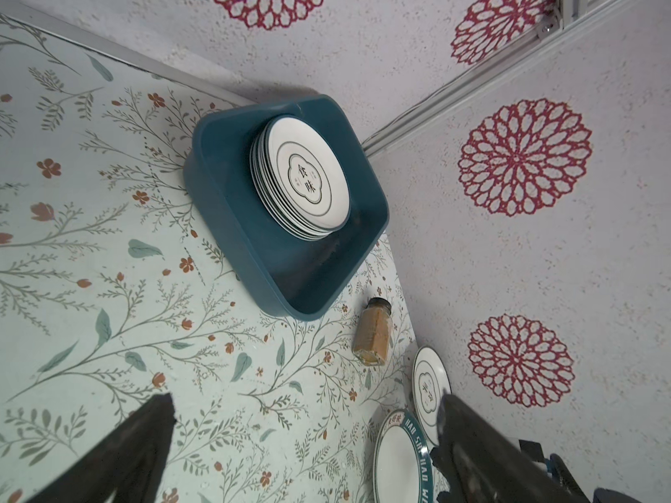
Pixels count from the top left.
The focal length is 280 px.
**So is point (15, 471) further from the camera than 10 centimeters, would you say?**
Yes.

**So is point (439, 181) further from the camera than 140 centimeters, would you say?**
No.

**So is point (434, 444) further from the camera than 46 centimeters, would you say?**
Yes.

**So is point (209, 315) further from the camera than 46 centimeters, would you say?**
No.

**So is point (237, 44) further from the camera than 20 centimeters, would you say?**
Yes.

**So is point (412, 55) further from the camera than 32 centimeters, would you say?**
Yes.

